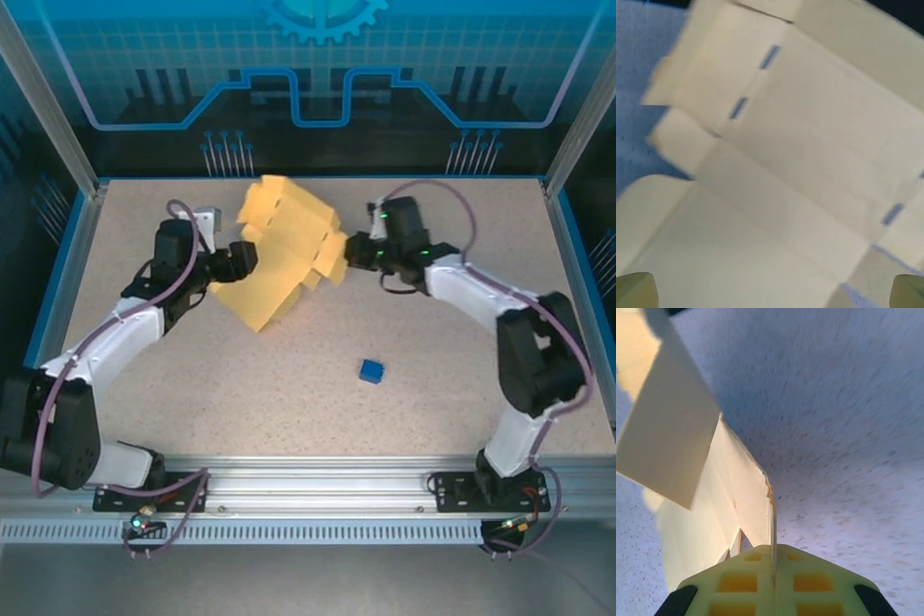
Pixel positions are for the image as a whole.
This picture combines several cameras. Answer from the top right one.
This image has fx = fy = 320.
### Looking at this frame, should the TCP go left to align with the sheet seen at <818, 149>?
No

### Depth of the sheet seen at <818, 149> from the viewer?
~0.242 m

